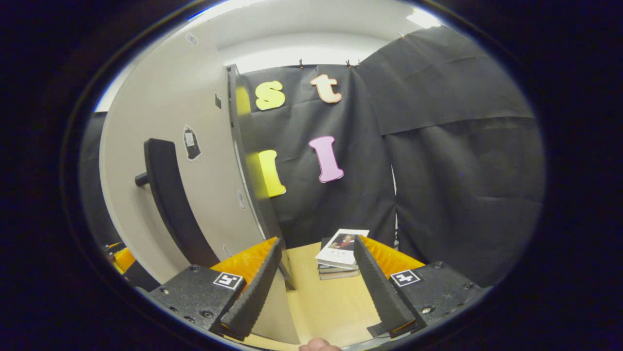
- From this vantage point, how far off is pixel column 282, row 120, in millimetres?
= 874
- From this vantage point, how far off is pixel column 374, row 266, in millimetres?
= 88
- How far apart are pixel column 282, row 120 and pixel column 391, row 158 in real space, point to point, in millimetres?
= 749
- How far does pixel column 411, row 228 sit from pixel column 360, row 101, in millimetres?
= 1071
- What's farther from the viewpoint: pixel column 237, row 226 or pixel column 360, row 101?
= pixel column 360, row 101
